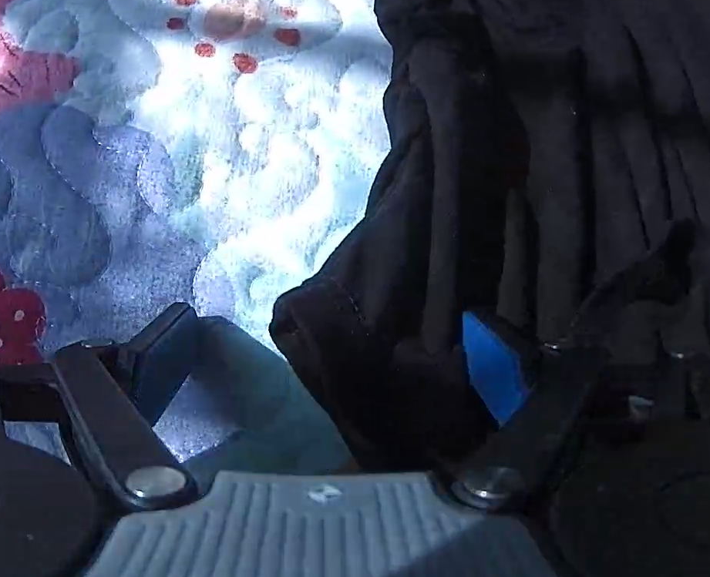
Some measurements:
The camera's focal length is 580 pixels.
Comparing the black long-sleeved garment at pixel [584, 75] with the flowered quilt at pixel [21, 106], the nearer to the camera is the flowered quilt.
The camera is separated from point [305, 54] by 0.19 m.
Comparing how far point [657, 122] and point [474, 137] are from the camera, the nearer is point [474, 137].
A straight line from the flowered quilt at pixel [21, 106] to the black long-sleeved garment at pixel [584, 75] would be 0.21 m long.
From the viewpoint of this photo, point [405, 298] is 0.16 m away.
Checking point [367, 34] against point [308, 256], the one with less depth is point [308, 256].
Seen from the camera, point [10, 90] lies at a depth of 0.16 m.
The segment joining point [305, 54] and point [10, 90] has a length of 0.10 m.
